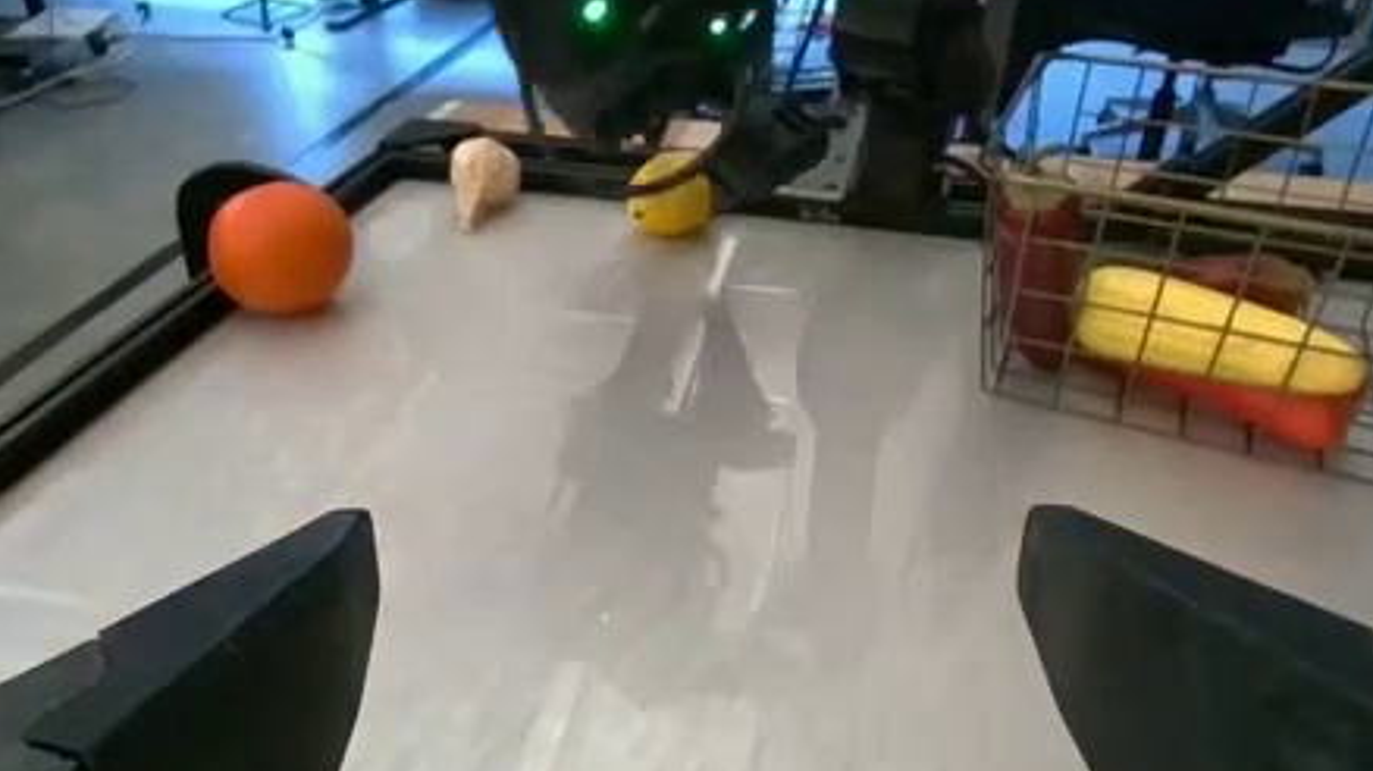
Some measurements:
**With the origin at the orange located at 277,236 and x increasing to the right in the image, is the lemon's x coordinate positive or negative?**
positive

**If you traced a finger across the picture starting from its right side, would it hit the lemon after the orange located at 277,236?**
no

